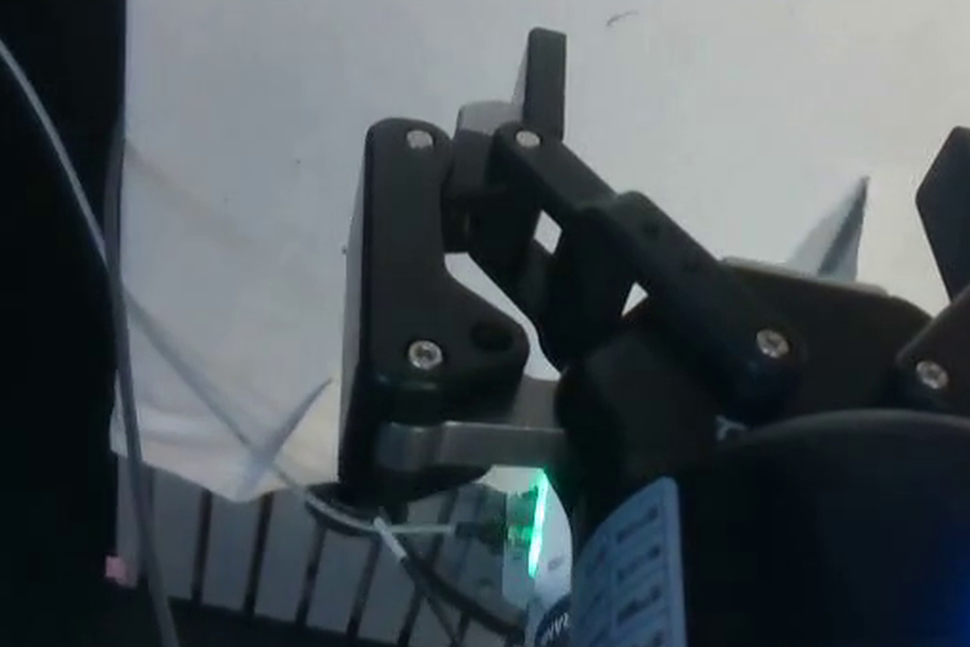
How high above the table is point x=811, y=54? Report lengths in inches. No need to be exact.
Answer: 0
